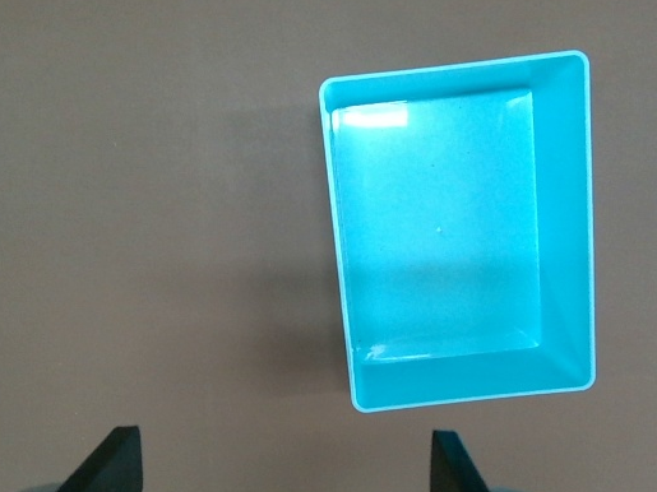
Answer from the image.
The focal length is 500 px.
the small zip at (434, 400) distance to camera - not visible
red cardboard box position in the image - not in view
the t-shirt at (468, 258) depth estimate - no t-shirt visible
